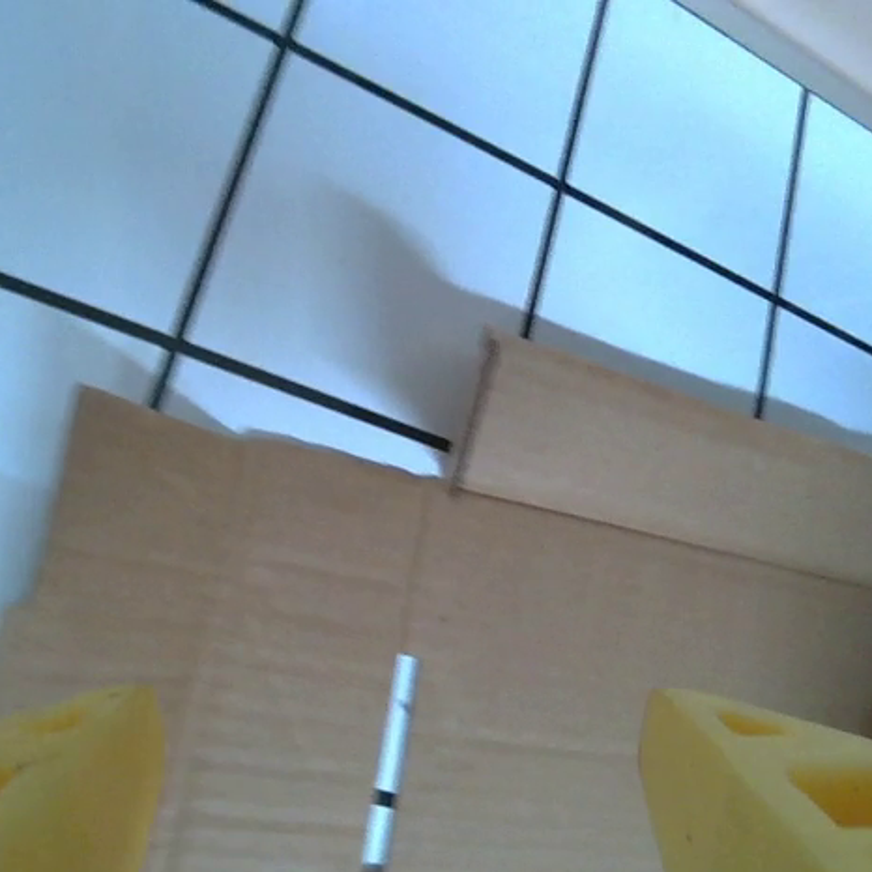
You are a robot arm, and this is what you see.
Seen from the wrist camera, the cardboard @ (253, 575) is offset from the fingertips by 1.5in left.
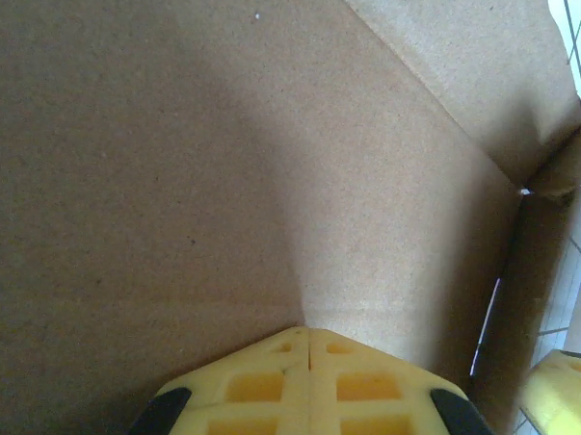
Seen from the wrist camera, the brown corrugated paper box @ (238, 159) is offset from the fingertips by 0.5in left.
